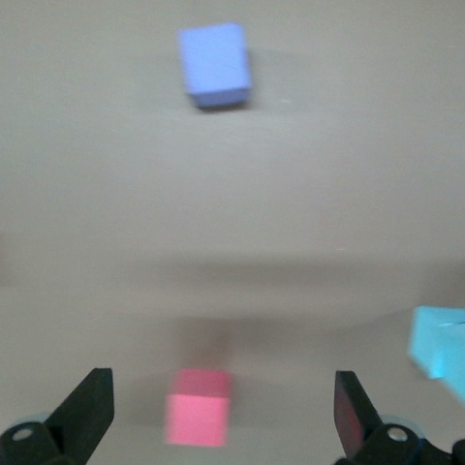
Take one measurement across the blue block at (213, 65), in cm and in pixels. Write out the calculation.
Real size ≈ 6.1 cm
Edge pixels: (184, 70), (247, 61)
Apparent size = √((247 - 184)² + (70 - 61)²) = 64 px
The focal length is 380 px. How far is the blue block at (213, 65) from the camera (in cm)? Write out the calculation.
Distance from the camera = focal length · real size / apparent size = 380 · 6.1 / 64 = 36.2 cm
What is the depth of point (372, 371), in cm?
46.5
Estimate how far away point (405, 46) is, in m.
0.41
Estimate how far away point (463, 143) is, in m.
0.42
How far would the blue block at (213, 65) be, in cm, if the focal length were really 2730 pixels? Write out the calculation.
Distance from the camera = focal length · real size / apparent size = 2730 · 6.1 / 64 = 260.2 cm
